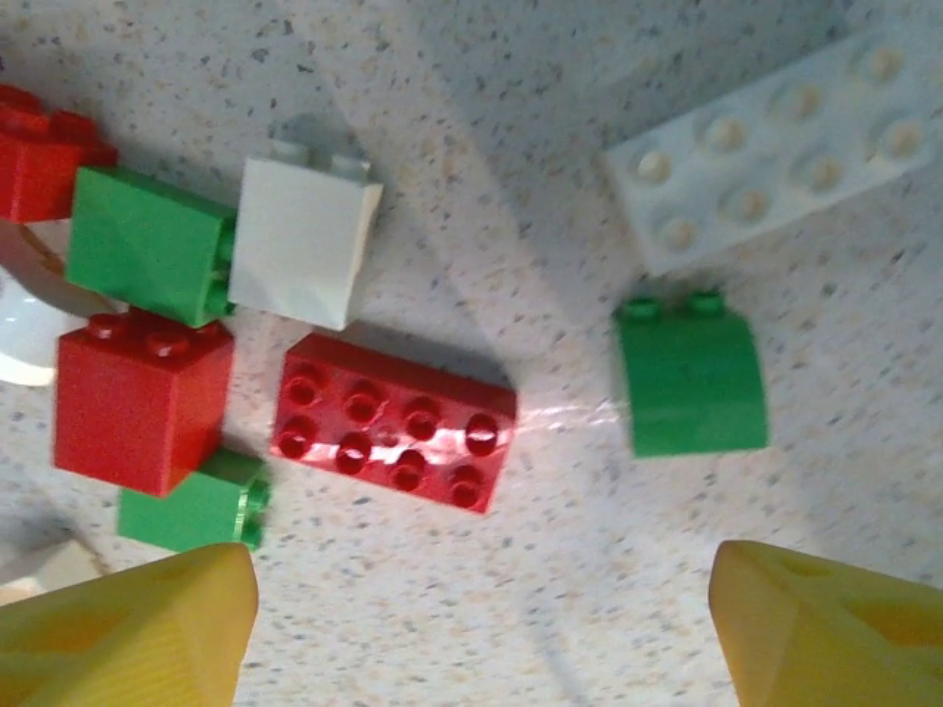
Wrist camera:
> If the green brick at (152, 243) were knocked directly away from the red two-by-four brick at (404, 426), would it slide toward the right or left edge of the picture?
Left
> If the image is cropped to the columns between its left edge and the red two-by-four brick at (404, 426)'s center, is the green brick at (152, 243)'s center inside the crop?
Yes
